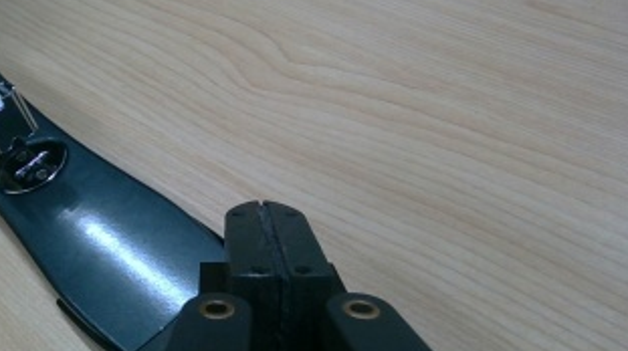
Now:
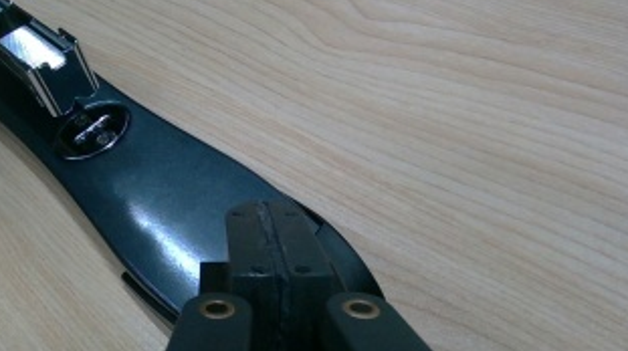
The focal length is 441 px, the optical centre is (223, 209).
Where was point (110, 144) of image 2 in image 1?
[48, 178]
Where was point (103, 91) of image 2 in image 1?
[43, 129]
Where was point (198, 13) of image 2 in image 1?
[139, 51]
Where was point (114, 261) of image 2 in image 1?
[49, 289]
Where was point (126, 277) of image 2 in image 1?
[60, 303]
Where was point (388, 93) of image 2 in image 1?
[304, 132]
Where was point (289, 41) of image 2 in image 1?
[220, 81]
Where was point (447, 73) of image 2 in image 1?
[355, 115]
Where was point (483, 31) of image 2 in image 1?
[389, 76]
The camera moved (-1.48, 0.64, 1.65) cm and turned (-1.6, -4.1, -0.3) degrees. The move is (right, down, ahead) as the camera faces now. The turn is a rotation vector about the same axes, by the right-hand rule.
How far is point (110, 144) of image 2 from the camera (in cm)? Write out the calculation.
In image 1: (48, 178)
Lens distortion: small
Corrected for the turn = (48, 178) rotated by (1.6, 4.1, 0.3) degrees = (83, 166)
Parallax in x = 83 - 110 = -27 px
Pixels from centre = 83 - 223 = -140 px
Depth = (focal length * move right - pixels from centre * move ahead) / parallax = (441 * (-1.48) - (-140) * 1.65) / (-27) = (-652.68 - (-231)) / (-27) = -421.68 / (-27) = 15.6 cm
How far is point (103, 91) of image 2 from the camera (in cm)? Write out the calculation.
In image 1: (43, 129)
Lens distortion: small
Corrected for the turn = (43, 129) rotated by (1.6, 4.1, 0.3) degrees = (78, 118)
Parallax in y = 118 - 91 = 27 px
Pixels from centre = 118 - 209 = -91 px
Depth = (focal length * move down - pixels from centre * move ahead) / parallax = (441 * 0.64 - (-91) * 1.65) / 27 = (282.24 - (-150.15)) / 27 = 432.39 / 27 = 16.0 cm
